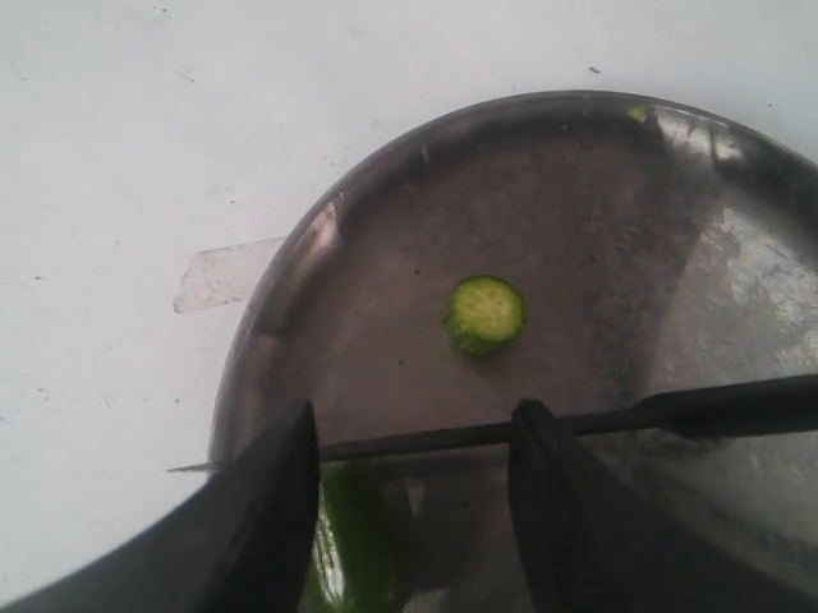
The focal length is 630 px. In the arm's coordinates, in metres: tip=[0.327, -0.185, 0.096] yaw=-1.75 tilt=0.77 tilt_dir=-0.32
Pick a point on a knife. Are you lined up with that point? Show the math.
Knife: at (468, 438)
Spot straight below the gripper: (381, 480)
Gap right in the image ≈ 0.028 m
Gap up in the image ≈ 0.013 m
Image right, in the arm's axes = (cos(yaw), sin(yaw)) = (cos(-1.75), sin(-1.75)) = (-0.178, -0.984)
Image up, in the arm's axes = (-sin(yaw), cos(yaw)) = (0.984, -0.178)
Move = gap right × image right + gap up × image up = 0.028 × (-0.178, -0.984) + 0.013 × (0.984, -0.178) = (0.008, -0.030) m
Target = tip + move = (0.327, -0.185) + (0.008, -0.030) = (0.335, -0.215) m
Length of the move = √(0.008² + (-0.030)²) = 0.031 m
Lined up (within 0.02 m)? 0.031 ≥ 0.02, so no
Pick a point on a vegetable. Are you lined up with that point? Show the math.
Vegetable: at (352, 543)
Spot straight below the gripper: (381, 480)
Gap right in the image ≈ -0.008 m
Gap up in the image ≈ -0.017 m
Image right, in the arm's axes = (cos(yaw), sin(yaw)) = (cos(-1.75), sin(-1.75)) = (-0.178, -0.984)
Image up, in the arm's axes = (-sin(yaw), cos(yaw)) = (0.984, -0.178)
Move = gap right × image right + gap up × image up = -0.008 × (-0.178, -0.984) + (-0.017) × (0.984, -0.178) = (-0.015, 0.011) m
Target = tip + move = (0.327, -0.185) + (-0.015, 0.011) = (0.312, -0.174) m
Length of the move = √((-0.015)² + 0.011²) = 0.019 m
Lined up (within 0.02 m)? 0.019 < 0.02, so yes
